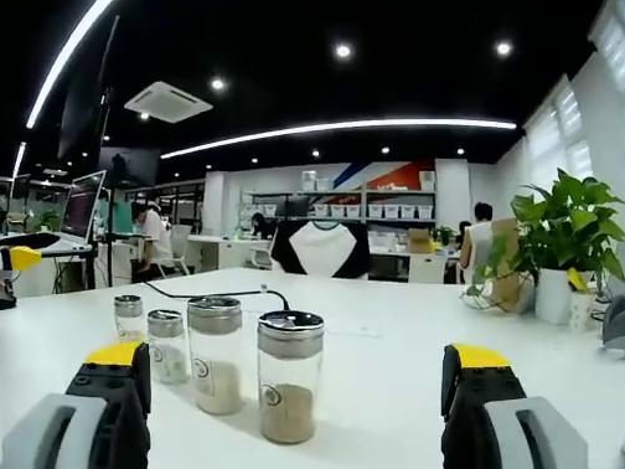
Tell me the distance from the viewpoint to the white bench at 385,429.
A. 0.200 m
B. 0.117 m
A. 0.200 m
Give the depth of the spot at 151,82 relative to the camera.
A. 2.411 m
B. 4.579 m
A. 2.411 m
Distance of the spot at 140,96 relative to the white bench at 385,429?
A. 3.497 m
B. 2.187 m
A. 3.497 m
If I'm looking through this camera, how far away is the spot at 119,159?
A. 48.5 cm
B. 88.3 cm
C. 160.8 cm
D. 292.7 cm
C. 160.8 cm
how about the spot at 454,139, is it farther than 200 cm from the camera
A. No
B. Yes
B. Yes
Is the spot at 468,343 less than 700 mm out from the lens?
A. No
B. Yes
B. Yes
